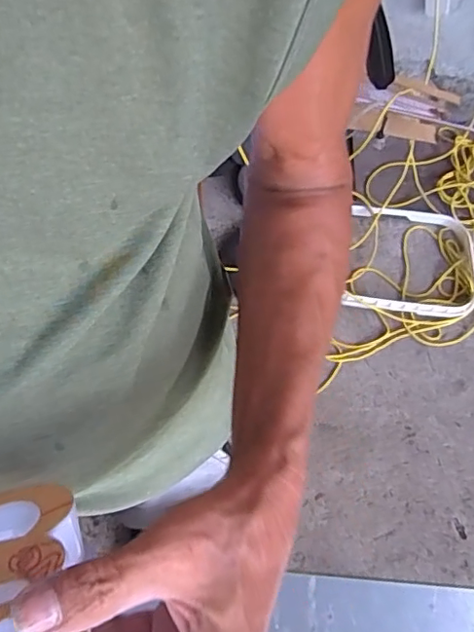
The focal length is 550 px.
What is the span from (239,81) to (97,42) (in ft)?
0.207

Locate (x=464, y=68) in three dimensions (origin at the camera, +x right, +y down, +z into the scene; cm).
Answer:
(62.8, -68.2, 151.9)

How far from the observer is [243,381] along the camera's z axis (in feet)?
1.052

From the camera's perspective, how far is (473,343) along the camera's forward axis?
142.8 cm

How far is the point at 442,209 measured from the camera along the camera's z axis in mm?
1585

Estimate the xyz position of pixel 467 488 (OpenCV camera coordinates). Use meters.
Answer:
(0.526, 0.394, 1.245)

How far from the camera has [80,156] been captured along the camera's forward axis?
0.729ft

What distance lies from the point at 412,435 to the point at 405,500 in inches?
6.03

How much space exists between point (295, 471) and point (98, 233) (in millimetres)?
152

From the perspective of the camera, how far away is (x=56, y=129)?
0.678ft

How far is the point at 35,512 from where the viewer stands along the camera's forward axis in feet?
0.911

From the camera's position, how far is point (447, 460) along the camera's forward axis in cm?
127.8

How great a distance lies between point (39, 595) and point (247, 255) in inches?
9.23

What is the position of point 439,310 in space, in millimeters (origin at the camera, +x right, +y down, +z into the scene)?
(527, -15, 1427)

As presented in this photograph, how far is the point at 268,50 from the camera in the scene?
0.211 meters

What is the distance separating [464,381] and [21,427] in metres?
1.294

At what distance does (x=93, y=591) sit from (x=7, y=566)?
0.196 feet

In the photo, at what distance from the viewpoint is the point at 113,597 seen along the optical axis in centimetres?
21.5
